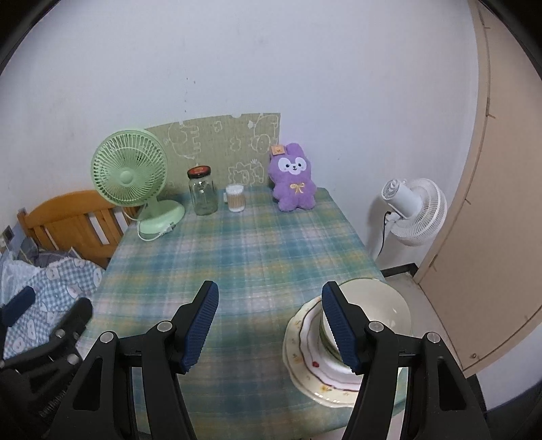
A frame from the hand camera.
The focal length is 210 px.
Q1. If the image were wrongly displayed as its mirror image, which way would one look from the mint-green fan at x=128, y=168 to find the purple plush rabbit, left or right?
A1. Left.

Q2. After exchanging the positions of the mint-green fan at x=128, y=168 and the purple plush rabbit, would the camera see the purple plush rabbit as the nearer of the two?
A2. Yes.

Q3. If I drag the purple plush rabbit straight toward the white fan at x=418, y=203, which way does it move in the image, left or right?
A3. Right.

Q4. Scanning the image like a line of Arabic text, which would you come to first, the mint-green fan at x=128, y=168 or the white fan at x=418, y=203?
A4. The white fan.

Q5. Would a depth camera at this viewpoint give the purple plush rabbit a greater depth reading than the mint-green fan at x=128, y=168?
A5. Yes.

